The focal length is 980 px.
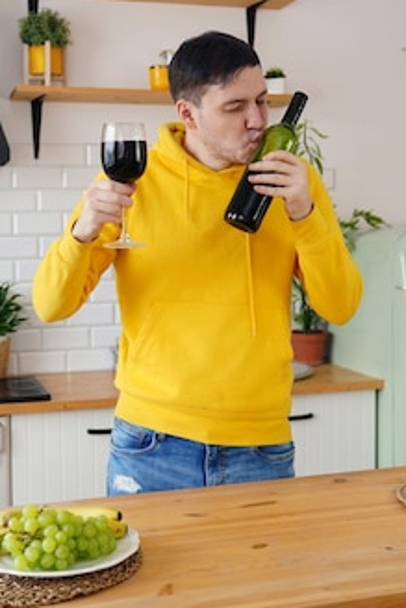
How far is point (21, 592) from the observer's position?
1334 millimetres

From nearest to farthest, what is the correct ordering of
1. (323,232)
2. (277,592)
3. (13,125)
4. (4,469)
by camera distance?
(277,592), (323,232), (4,469), (13,125)

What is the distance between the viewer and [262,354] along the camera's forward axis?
200cm

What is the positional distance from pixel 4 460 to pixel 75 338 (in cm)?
76

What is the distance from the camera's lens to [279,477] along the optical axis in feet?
6.78

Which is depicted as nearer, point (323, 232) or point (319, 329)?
point (323, 232)

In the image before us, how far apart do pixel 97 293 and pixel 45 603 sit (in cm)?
240

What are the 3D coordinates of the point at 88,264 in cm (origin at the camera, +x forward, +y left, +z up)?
(192, 23, 8)

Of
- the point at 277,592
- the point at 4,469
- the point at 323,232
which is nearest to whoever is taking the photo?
the point at 277,592

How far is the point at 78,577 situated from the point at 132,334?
745 mm

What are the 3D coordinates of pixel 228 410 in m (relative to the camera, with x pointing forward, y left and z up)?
(1.98, -0.05, -0.21)

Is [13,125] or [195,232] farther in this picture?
[13,125]

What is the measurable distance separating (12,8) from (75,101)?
0.40 meters

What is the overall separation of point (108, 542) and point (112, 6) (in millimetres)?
2623

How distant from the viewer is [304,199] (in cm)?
179

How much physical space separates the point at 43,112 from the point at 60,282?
1.81m

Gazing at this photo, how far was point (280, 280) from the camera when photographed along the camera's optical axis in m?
2.06

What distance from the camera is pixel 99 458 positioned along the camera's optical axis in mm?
3096

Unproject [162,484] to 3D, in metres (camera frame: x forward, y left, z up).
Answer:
(2.02, 0.08, -0.37)

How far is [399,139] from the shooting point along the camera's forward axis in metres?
4.09

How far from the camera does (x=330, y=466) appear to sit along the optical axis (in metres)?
3.40

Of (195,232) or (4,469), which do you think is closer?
(195,232)

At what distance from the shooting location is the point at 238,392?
6.50 feet
